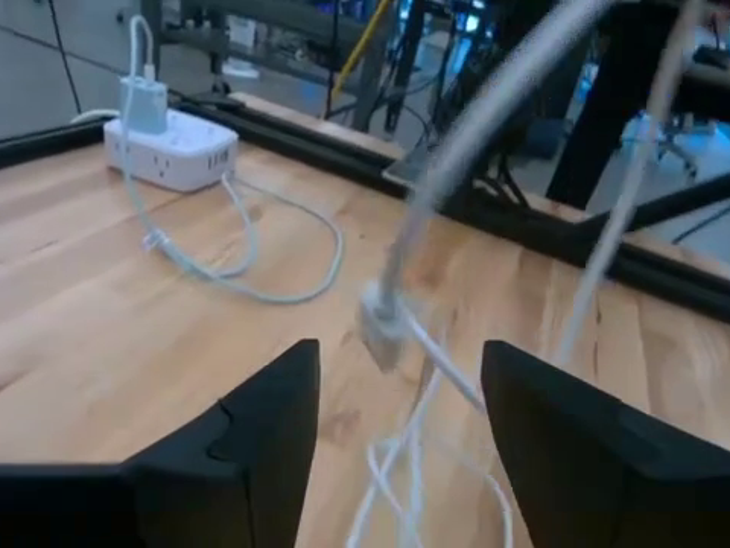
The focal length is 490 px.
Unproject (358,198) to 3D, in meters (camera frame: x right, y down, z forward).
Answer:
(-0.008, -0.084, 0.554)

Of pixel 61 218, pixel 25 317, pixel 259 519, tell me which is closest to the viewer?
pixel 259 519

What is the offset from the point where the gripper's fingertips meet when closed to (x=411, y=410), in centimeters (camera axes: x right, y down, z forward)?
(2.0, 6.6, 20.0)

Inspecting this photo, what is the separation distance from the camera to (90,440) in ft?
0.79

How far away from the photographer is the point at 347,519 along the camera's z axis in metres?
0.24

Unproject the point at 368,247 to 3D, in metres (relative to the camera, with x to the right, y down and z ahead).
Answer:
(0.003, -0.025, 0.471)

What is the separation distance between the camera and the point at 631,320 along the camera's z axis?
0.46 meters

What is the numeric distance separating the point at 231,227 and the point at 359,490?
275 mm

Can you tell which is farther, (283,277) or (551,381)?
(283,277)

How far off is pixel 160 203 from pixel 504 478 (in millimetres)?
370

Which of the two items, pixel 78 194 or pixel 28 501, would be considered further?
pixel 78 194

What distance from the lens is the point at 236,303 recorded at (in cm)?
36.1

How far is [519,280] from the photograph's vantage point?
1.560 feet

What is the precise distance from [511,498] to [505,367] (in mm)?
214

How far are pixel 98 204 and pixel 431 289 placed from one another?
30.2 cm

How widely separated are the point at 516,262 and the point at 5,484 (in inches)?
19.86

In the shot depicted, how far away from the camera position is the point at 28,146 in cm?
46.2

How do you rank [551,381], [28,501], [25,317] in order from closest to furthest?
[28,501] → [551,381] → [25,317]

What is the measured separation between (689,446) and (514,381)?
0.03m

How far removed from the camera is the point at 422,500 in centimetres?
25.7

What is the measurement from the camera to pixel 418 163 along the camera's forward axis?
0.62m

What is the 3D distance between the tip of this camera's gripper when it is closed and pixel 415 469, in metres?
0.19

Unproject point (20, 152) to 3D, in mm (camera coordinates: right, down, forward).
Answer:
(-324, -114, 455)

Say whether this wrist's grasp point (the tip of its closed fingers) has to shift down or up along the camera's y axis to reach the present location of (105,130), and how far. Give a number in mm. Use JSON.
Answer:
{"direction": "up", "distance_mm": 158}

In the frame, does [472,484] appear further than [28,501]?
Yes

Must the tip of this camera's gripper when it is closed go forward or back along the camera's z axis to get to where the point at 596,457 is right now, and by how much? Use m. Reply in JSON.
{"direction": "back", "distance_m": 0.045}

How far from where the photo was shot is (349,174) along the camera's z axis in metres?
0.59
